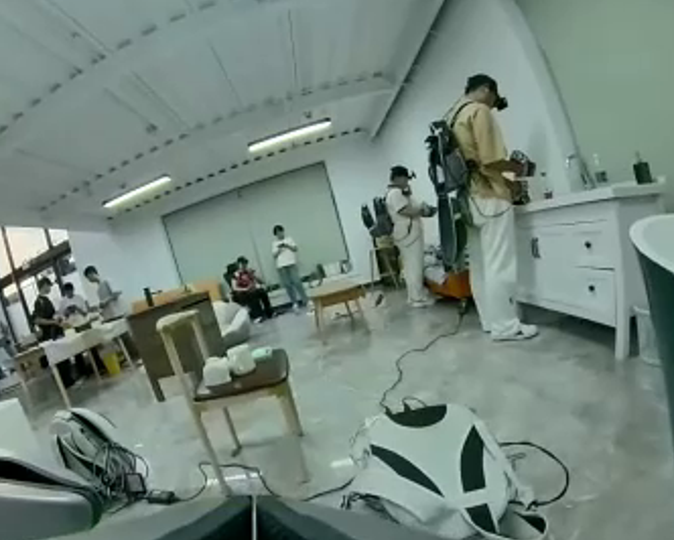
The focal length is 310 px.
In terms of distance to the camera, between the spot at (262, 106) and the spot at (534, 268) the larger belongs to the spot at (262, 106).
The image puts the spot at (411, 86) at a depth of 4.0m.
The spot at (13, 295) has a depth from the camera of 3.6m.
